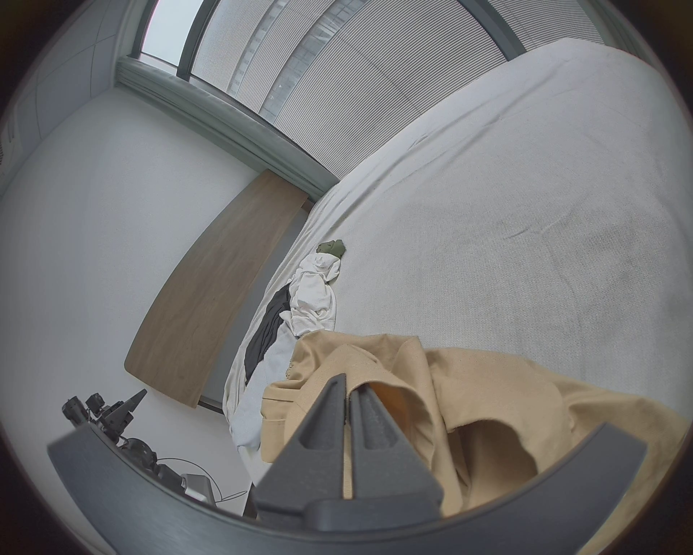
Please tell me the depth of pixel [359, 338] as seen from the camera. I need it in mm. 201 millimeters.
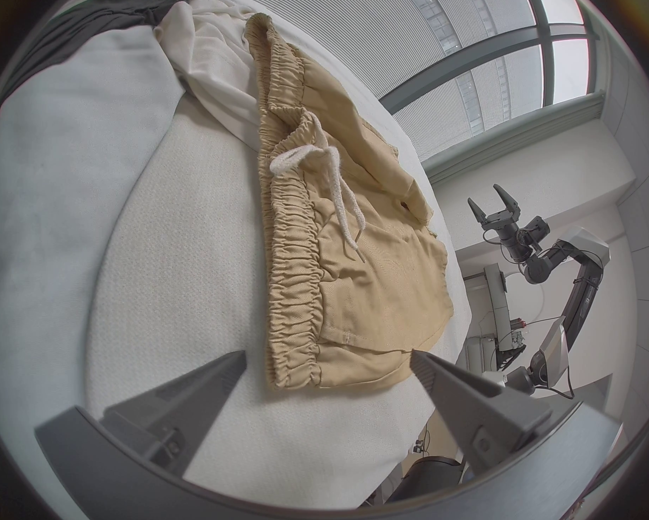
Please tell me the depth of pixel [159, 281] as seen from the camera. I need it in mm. 64 millimeters.
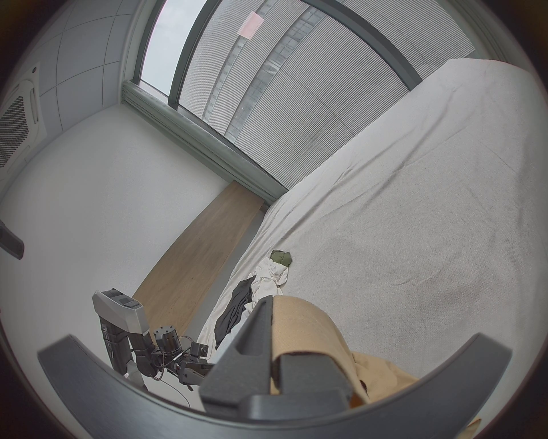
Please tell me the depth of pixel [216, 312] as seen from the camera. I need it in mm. 758 millimeters.
